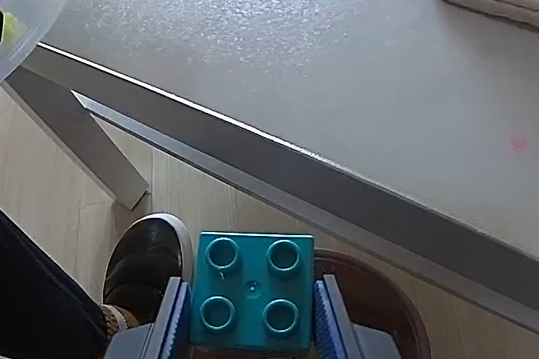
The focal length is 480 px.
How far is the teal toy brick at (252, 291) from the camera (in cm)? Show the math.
Actual size ≈ 3.1 cm
Endpoints: (251, 353), (254, 233)
Apparent size = √((254 − 251)² + (353 − 233)²) = 120 px
Distance = focal length × actual size / apparent size = 480 × 3.1 / 120 = 12.4 cm
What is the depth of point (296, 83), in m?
0.20
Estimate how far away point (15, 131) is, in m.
0.89
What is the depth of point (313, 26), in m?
0.22
